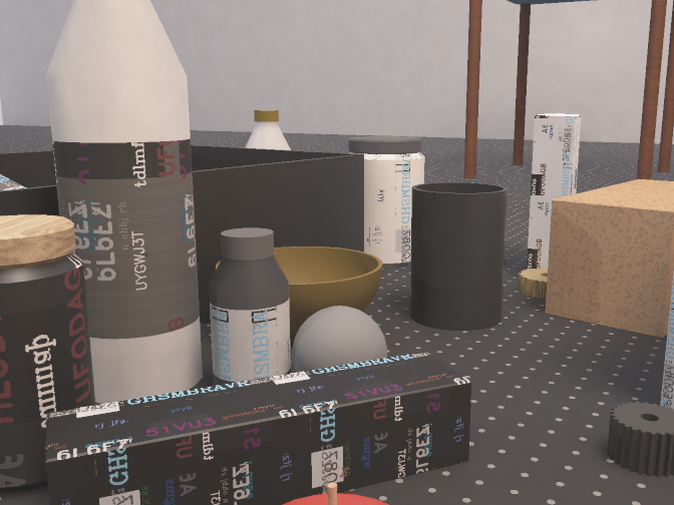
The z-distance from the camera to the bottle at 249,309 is 38.6 centimetres.
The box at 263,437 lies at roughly 28.9 centimetres from the camera.
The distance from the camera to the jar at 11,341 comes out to 29.7 centimetres.
